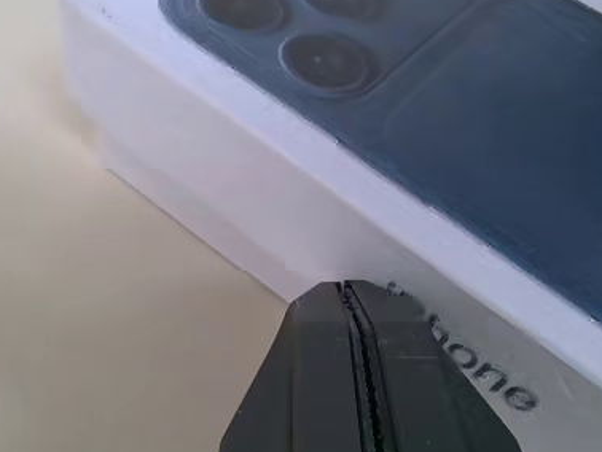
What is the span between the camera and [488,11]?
4.98 inches

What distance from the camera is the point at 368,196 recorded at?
0.090 metres

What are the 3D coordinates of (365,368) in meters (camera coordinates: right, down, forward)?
(0.007, 0.016, 0.071)

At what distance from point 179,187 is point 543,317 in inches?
2.68

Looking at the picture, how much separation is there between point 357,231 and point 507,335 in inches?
0.98

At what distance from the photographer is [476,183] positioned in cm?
9.8

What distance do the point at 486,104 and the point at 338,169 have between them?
35 mm

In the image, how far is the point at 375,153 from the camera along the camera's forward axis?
0.096 meters

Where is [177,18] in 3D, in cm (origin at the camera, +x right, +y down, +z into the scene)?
(-2.0, -3.4, 10.5)

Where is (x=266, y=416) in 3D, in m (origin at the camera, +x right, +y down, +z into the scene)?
(-0.004, 0.020, 0.066)

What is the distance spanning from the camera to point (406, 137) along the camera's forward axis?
100mm

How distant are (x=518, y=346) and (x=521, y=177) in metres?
0.029

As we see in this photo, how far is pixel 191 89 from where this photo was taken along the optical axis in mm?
96

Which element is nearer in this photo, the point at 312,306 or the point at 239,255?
the point at 312,306

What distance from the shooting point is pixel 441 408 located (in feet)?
0.216

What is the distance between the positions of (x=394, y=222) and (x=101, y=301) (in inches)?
2.33

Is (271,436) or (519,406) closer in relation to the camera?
(271,436)

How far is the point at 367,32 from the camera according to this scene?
114 mm

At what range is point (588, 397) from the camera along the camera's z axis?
0.275 feet

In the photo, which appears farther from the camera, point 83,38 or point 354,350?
point 83,38

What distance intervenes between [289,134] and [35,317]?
5.8 centimetres
